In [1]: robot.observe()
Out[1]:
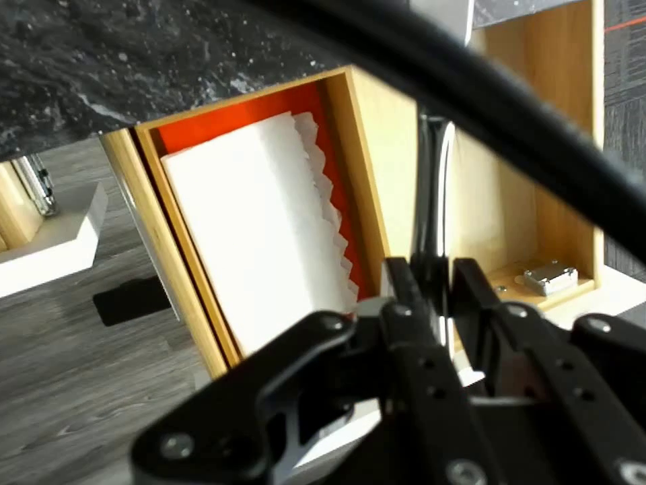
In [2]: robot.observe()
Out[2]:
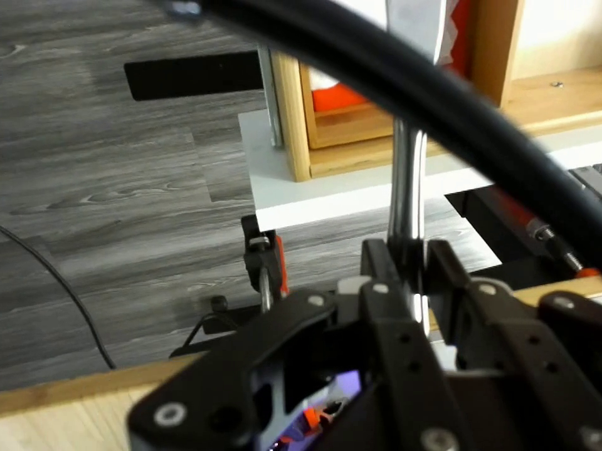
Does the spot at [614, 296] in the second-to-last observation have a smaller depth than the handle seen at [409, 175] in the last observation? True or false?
false
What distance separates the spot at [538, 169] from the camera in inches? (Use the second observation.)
2.9 inches
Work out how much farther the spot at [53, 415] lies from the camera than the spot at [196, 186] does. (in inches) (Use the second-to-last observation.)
31.7 inches
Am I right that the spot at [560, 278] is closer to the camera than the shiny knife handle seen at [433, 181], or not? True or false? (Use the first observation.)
false
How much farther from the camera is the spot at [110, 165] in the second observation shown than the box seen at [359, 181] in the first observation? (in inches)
28.7 inches
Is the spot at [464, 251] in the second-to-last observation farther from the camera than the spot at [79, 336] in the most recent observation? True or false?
false
